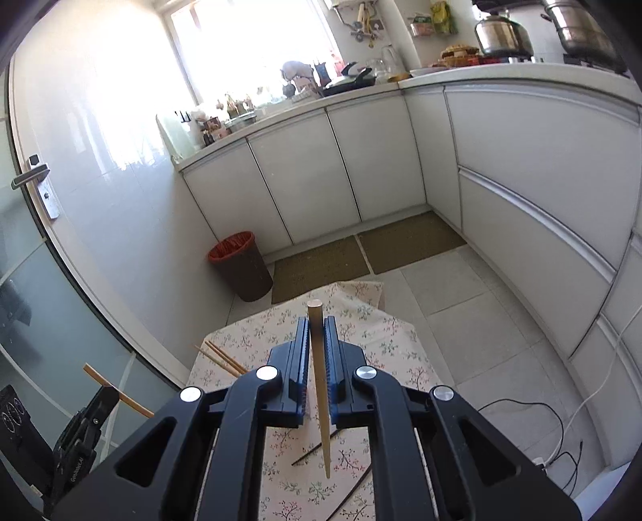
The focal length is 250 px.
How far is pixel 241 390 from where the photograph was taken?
2.69 inches

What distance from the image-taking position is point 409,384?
0.415 metres

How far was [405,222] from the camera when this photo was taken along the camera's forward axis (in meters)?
1.355

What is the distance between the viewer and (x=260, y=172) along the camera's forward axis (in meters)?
1.153

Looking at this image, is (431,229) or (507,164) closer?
(507,164)

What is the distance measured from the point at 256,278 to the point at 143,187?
0.701 meters

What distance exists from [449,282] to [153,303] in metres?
1.133

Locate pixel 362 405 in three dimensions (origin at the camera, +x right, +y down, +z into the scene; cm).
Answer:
(1.4, 4.4, 6.8)

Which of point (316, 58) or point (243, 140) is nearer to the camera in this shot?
point (243, 140)

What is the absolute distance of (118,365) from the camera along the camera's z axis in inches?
16.29

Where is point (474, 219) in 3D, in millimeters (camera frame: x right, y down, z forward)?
(629, -182, 831)

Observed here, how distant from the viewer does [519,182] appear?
1.598 feet

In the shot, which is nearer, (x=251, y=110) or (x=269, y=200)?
(x=269, y=200)

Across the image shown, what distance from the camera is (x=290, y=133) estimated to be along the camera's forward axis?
3.459 feet

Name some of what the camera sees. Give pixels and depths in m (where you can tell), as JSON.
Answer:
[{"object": "cloth", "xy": [402, 353], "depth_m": 0.478}, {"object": "pale wooden chopstick", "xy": [322, 393]}]

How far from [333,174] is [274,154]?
313 millimetres

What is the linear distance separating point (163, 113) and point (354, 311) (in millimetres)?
1382

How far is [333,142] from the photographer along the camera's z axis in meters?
1.093
